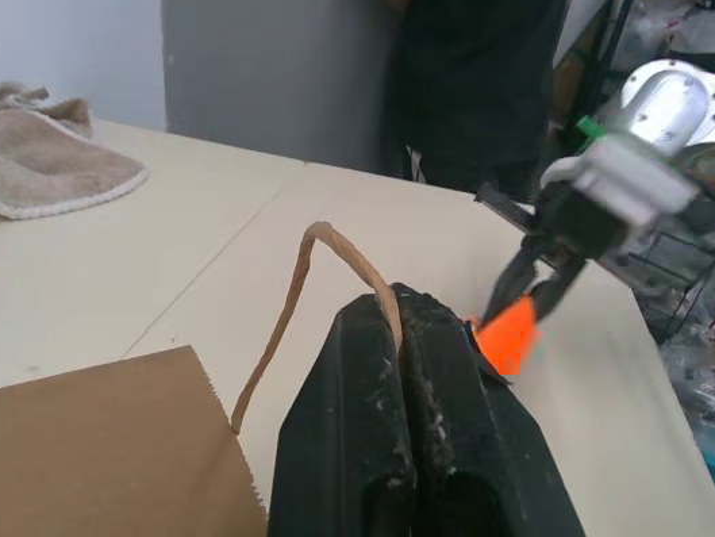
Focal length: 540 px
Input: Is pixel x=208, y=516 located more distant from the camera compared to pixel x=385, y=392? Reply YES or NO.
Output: YES
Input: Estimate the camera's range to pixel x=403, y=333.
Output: Approx. 0.076 metres
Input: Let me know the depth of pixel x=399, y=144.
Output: Approx. 0.998 metres
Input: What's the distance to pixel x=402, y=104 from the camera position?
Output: Approx. 0.956 metres
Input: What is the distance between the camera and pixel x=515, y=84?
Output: Approx. 0.913 metres
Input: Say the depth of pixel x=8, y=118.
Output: Approx. 0.548 metres
